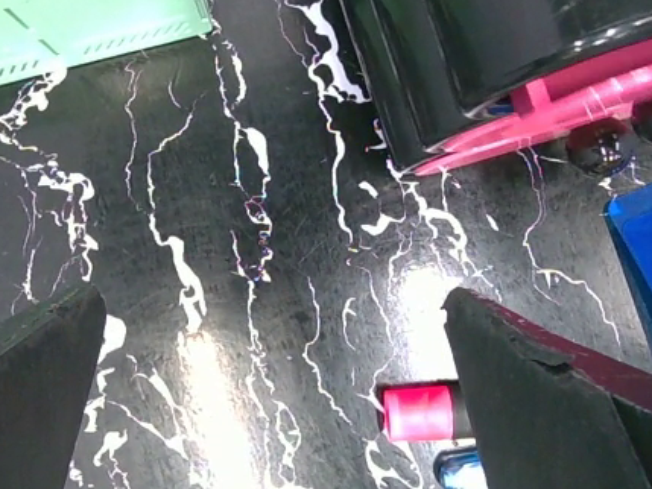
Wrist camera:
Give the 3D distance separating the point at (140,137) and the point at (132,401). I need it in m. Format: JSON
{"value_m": 0.144}
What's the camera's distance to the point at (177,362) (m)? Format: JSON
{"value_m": 0.317}
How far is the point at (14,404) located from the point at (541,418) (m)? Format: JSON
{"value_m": 0.088}
